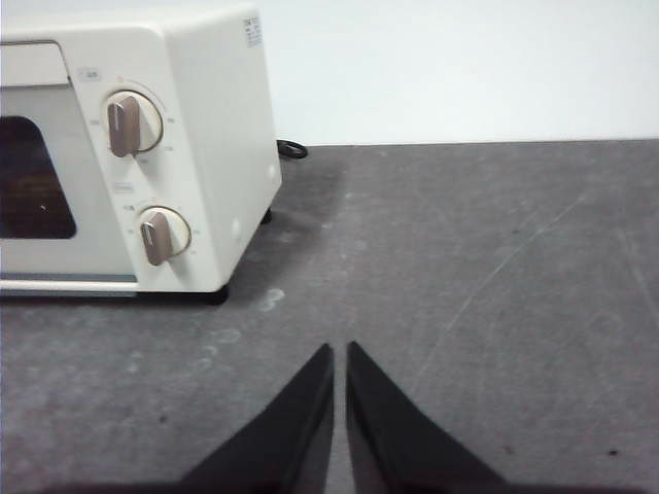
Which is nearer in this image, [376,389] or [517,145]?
[376,389]

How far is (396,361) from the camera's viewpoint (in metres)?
0.308

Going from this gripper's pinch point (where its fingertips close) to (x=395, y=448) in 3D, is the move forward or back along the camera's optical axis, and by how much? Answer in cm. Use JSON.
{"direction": "back", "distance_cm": 5.0}

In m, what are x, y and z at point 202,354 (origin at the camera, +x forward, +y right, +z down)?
(0.324, -0.094, 0.076)

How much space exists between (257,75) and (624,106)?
0.537 m

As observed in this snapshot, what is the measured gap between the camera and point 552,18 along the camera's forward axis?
614 millimetres

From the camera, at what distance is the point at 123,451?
260 mm

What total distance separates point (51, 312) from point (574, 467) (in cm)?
38.1

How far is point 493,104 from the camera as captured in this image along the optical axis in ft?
2.218

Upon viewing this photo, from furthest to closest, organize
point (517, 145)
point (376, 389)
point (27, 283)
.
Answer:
point (517, 145), point (27, 283), point (376, 389)

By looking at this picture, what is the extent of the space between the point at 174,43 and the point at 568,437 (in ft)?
1.011

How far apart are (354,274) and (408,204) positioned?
0.509ft

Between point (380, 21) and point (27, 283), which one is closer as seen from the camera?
point (27, 283)

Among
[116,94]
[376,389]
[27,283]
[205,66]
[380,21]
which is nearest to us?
[376,389]

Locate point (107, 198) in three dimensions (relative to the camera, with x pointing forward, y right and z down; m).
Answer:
(0.311, -0.153, -0.032)

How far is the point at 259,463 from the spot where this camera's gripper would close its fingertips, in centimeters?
5.5

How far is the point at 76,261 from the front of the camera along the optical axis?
0.345m

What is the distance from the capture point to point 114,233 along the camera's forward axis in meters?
0.326

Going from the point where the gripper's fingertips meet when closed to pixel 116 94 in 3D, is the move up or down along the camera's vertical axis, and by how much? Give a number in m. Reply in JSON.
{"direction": "up", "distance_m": 0.117}

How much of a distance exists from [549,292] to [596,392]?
102 mm

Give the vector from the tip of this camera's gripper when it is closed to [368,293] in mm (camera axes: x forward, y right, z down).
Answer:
(253, 24, 10)

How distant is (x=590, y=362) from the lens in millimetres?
298

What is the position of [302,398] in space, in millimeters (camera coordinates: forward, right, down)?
(90, -7, 30)

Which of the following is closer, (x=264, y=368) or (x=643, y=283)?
(x=264, y=368)

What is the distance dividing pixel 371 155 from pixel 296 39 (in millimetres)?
193

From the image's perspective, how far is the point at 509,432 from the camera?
0.841ft

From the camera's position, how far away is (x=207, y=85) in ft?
1.019
